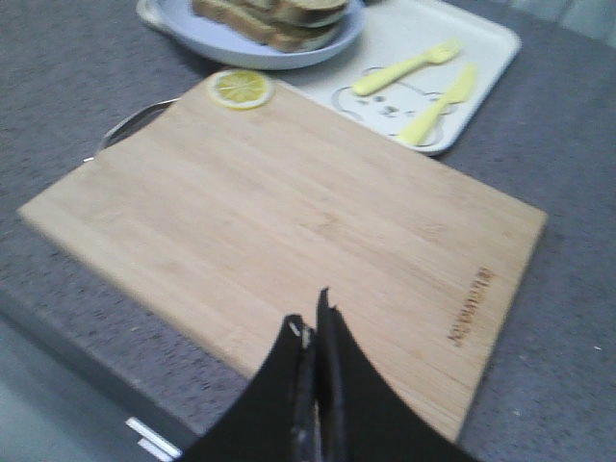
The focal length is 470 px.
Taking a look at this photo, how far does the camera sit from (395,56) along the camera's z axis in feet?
1.770

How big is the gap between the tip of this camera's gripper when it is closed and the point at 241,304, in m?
0.201

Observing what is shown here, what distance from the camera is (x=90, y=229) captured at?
0.336 metres

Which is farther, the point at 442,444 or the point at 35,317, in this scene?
the point at 35,317

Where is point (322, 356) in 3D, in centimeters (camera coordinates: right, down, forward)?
(0.3, 2.7, 9.2)

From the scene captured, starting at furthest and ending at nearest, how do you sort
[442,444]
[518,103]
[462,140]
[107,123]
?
[518,103], [462,140], [107,123], [442,444]

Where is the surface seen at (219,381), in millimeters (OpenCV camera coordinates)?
(-53, 100, 294)

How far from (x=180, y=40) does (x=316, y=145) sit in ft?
0.587

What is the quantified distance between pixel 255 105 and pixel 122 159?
0.127m

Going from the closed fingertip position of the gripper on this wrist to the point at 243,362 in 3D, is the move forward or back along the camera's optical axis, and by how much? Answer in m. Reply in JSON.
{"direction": "forward", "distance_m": 0.172}

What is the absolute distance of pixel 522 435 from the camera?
0.293 meters

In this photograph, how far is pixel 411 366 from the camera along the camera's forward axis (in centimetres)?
29.6

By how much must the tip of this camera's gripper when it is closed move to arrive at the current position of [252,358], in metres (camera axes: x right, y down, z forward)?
(-0.035, 0.053, 0.173)

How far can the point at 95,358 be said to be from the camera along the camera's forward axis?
30.0 centimetres

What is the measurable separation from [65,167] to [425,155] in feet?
1.010

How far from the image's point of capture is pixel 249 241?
1.125 feet

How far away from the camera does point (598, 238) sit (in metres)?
0.405

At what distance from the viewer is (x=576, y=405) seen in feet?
1.016

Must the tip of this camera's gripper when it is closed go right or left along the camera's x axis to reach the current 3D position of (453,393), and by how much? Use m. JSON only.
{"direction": "right", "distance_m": 0.087}

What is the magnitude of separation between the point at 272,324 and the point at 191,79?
28.6 cm

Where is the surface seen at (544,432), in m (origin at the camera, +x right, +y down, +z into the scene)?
(0.148, 0.132, 0.296)

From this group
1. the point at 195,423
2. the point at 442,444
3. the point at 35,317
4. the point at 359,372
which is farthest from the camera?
the point at 35,317

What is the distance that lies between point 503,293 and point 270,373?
0.963 feet

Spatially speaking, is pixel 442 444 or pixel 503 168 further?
pixel 503 168

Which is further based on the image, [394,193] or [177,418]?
[394,193]

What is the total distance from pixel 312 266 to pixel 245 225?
0.059m

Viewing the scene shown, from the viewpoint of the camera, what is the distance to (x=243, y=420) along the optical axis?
7.1 cm
